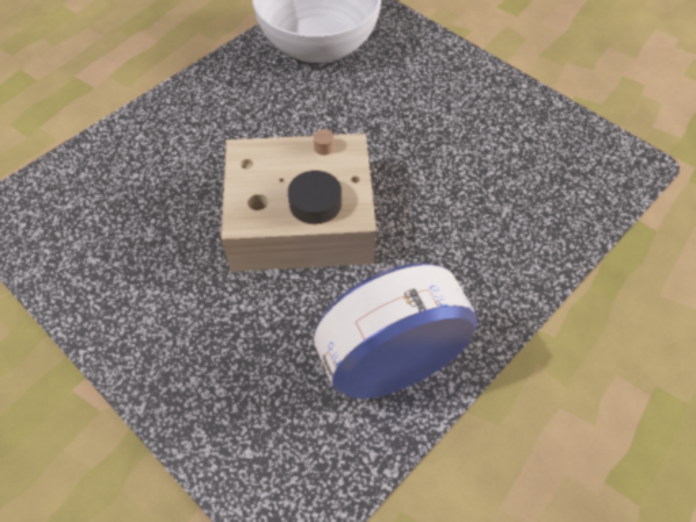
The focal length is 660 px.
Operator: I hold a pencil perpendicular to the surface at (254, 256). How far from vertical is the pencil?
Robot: 90 deg
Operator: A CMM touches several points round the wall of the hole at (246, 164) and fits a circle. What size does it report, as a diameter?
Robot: 0.4 inches
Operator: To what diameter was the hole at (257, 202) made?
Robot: 0.5 inches
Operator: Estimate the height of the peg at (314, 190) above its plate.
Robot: 0.5 inches
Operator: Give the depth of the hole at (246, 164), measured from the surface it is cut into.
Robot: 0.2 inches
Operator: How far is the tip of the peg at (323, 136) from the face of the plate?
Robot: 0.4 inches
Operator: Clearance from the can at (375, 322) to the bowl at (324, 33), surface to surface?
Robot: 8.9 inches
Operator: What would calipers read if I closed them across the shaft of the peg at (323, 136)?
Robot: 0.5 inches
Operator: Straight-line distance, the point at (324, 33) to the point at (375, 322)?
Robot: 13.0 inches
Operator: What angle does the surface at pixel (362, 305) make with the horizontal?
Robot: 27 deg
